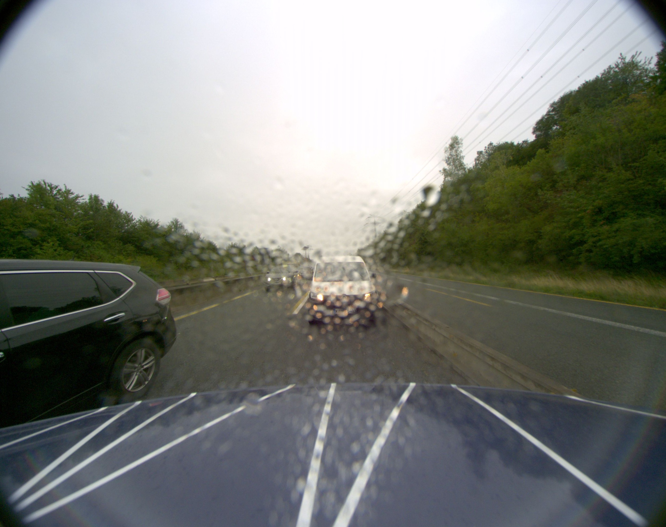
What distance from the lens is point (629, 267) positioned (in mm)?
10480

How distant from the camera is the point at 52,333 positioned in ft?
7.41

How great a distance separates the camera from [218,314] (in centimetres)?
843

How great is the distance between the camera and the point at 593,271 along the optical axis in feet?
38.3

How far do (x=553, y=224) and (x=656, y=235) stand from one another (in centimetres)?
695

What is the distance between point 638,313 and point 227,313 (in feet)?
41.2

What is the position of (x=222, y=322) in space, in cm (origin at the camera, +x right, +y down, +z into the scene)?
(-346, 172, 721)

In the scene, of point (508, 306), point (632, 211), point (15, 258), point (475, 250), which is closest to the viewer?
point (508, 306)

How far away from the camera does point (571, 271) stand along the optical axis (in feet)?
41.4

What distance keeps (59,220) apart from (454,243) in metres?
47.2

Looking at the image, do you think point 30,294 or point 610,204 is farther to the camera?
point 610,204

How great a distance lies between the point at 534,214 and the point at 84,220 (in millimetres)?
56568

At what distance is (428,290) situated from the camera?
1310 centimetres

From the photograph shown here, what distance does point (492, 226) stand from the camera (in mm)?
21905

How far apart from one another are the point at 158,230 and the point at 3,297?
53091 millimetres

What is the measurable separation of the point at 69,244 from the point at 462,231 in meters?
43.8

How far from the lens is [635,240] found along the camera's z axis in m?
9.45

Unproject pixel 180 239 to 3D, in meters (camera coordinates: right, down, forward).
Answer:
(-31.73, -5.39, 48.23)

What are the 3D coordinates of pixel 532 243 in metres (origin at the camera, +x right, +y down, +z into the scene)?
(13.98, -1.58, 16.52)

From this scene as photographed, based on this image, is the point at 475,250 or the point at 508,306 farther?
the point at 475,250

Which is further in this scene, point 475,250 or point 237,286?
point 475,250

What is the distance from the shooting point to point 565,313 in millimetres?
6709

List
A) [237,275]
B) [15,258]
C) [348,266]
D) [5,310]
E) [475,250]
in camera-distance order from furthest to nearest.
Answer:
1. [237,275]
2. [15,258]
3. [475,250]
4. [348,266]
5. [5,310]
